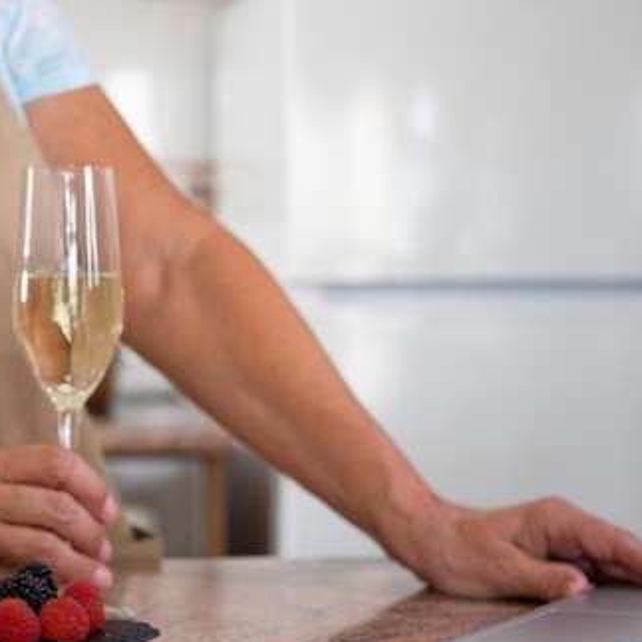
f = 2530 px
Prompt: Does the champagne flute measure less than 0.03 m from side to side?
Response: No

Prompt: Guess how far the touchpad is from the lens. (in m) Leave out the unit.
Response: 1.18

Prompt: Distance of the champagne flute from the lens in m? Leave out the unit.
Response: 1.25

